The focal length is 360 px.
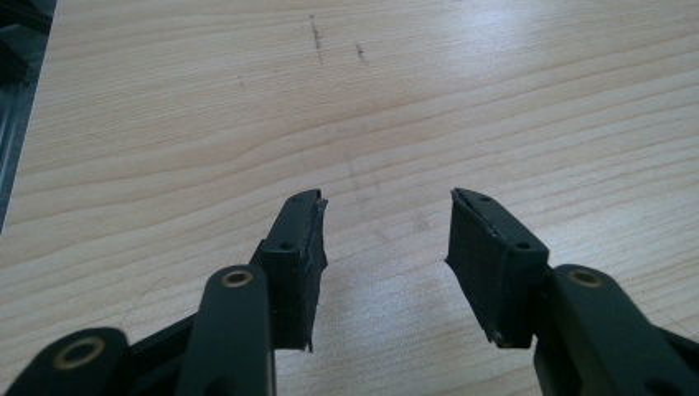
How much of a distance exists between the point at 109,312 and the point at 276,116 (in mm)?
106

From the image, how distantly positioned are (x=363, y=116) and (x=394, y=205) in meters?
0.049

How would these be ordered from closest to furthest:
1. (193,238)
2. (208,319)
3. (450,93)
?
(208,319) → (193,238) → (450,93)

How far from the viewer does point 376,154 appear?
0.521 feet

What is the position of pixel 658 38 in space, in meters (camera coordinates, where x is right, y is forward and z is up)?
(0.160, 0.184, 0.083)

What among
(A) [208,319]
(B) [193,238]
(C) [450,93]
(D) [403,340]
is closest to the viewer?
(A) [208,319]

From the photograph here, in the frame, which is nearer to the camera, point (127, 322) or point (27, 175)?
point (127, 322)

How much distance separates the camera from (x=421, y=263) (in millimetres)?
134

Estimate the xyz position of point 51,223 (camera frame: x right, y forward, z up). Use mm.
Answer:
(-127, 151, -11)

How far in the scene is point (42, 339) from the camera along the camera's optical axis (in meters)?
0.129

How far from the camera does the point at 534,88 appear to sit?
17.2 centimetres

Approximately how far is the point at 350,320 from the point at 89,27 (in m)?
0.230

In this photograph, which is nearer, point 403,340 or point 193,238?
point 403,340

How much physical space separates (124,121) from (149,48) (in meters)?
0.053

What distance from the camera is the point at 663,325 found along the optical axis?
0.392ft

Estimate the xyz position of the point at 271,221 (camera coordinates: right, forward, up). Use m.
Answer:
(-0.032, 0.146, -0.010)

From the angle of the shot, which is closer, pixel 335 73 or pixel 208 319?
pixel 208 319

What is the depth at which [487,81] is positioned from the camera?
176 mm

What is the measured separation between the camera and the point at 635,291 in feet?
0.412

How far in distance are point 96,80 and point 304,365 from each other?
0.184 metres

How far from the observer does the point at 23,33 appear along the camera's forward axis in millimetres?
1349

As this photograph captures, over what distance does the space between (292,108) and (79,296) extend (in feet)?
0.384

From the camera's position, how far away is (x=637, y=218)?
0.138 m
